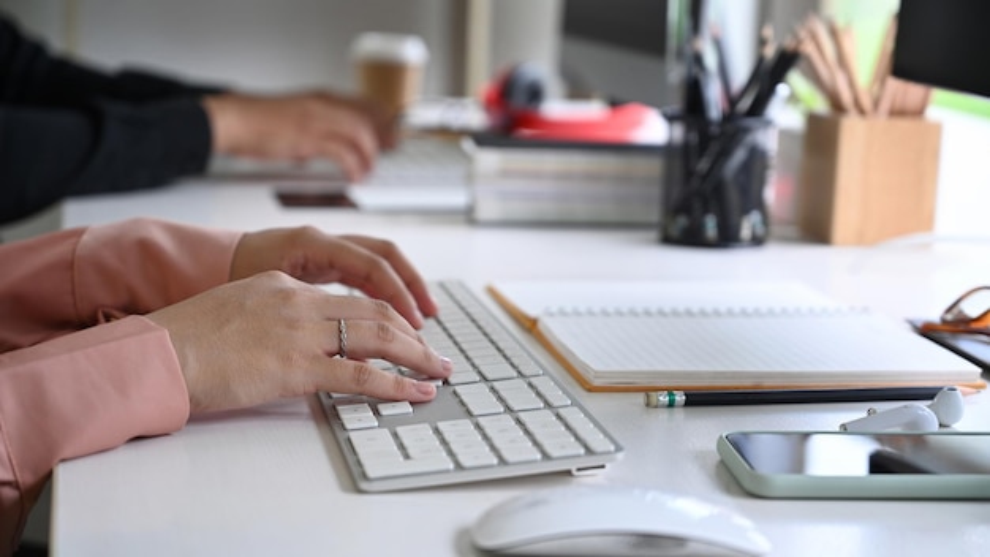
The surface at (98, 412) has a depth from the camera of 94.9 cm.
From the look of it, the white keyboard at pixel (468, 412) is 98.4 cm from the camera.
The estimated distance from the spiral notebook at pixel (721, 339) to the red and black headphone at pixel (536, 124) is 78.9 cm.
The scene depth at the notebook page at pixel (653, 296) is 126.0 cm.
The range from the camera to the wooden pen holder at pixel (867, 178) is 147.7 cm.
The photo places the spiral notebook at pixel (721, 339) at a depth of 113.3 cm.
